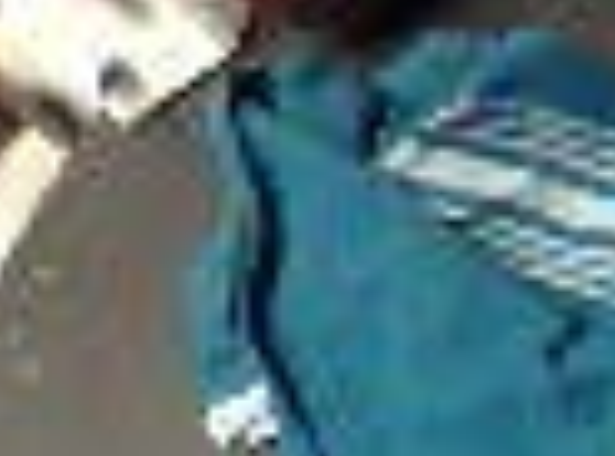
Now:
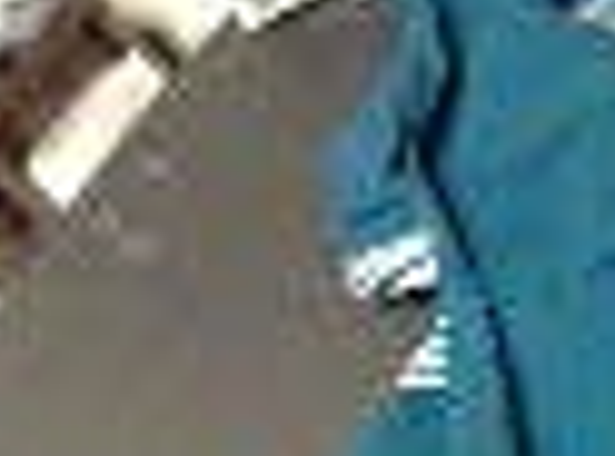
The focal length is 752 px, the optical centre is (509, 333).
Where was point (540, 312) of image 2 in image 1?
out of view
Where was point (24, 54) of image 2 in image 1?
out of view
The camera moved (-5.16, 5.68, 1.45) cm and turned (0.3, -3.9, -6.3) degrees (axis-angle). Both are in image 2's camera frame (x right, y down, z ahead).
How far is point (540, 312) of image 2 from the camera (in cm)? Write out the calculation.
Same point in image 1: out of view, so can't triangulate
Estimated depth ≈ 27.8 cm
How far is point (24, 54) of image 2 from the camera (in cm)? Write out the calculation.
Same point in image 1: out of view, so can't triangulate
Estimated depth ≈ 115.0 cm
